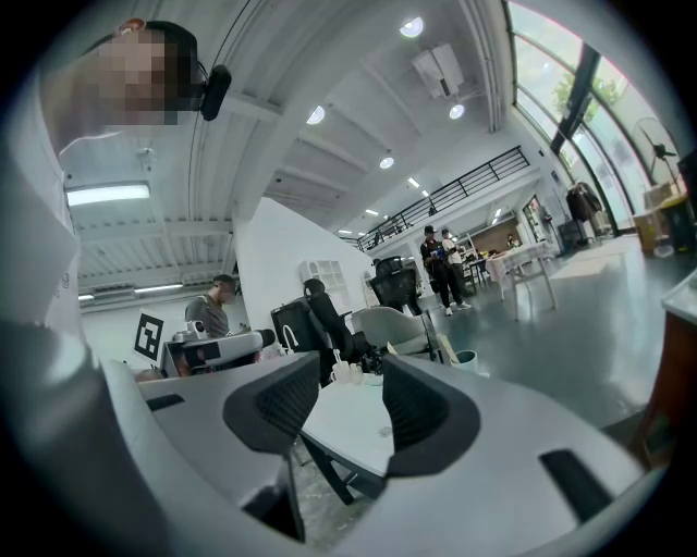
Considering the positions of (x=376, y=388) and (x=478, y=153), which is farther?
(x=478, y=153)

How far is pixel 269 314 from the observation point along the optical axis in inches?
75.80

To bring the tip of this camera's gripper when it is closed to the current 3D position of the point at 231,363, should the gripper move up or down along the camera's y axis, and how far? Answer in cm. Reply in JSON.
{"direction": "down", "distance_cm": 6.0}

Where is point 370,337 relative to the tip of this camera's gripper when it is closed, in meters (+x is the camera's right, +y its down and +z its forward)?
(0.143, 0.364, 0.947)

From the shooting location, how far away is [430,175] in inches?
246.29

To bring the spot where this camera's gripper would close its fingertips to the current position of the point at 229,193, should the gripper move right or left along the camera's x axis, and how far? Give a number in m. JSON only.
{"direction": "left", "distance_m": 1.560}

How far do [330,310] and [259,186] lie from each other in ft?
5.09

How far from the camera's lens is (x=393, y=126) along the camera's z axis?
4379 millimetres

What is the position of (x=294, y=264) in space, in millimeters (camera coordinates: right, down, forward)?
(-1120, -213, 3197)

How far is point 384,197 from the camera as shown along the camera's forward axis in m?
7.32

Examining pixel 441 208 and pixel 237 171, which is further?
pixel 441 208

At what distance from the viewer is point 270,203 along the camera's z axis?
132.64 inches

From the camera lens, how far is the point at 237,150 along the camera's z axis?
4.055ft

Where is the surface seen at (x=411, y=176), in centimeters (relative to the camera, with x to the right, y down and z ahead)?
(246.0, -401.1, 586.6)

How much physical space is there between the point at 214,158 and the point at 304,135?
4394mm

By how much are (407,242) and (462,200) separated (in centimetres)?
241.8

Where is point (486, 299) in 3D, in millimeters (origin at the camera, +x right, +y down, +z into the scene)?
(2538, 454, 2547)

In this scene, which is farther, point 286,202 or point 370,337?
point 286,202

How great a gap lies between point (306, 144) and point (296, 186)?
1917 mm

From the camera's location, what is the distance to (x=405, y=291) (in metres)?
1.65

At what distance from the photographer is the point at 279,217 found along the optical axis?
3390mm

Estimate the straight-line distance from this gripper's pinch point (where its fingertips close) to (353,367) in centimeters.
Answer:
71.0

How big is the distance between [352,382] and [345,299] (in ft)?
9.96

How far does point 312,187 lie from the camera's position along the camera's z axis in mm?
6442

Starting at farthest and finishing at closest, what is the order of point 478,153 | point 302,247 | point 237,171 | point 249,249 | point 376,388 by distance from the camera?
1. point 478,153
2. point 302,247
3. point 249,249
4. point 237,171
5. point 376,388

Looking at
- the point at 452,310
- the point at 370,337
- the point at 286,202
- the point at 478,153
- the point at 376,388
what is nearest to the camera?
the point at 376,388

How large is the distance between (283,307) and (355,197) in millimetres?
7012
